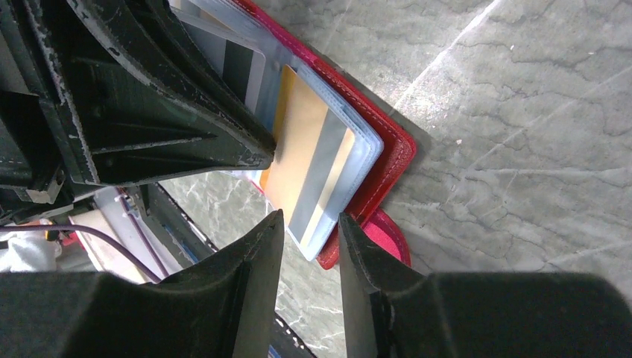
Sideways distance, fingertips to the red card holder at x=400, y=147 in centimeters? right by 3.5 cm
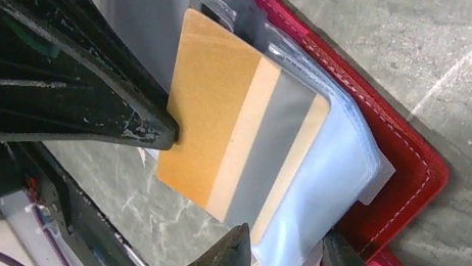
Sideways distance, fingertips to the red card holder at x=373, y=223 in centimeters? right by 2.8 cm
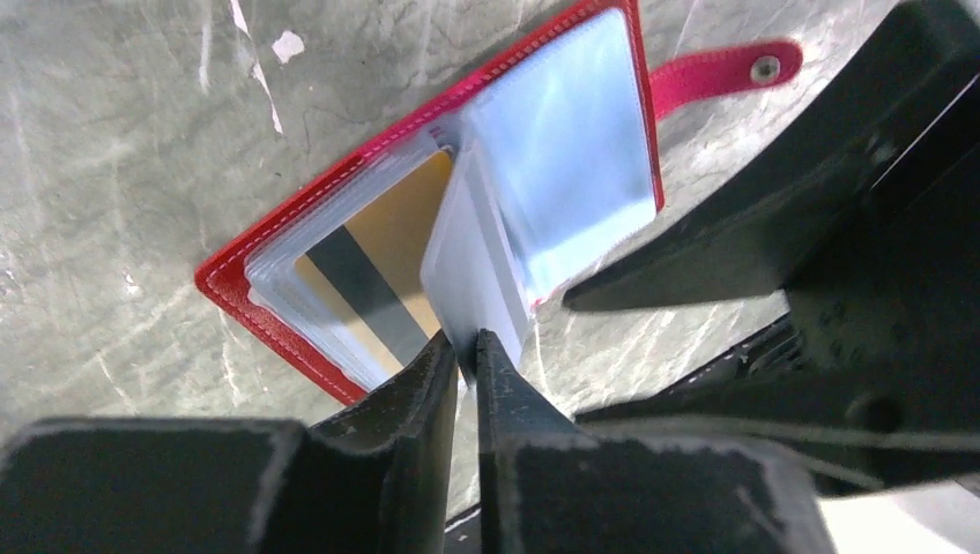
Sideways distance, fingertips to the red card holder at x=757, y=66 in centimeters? right by 12.0 cm
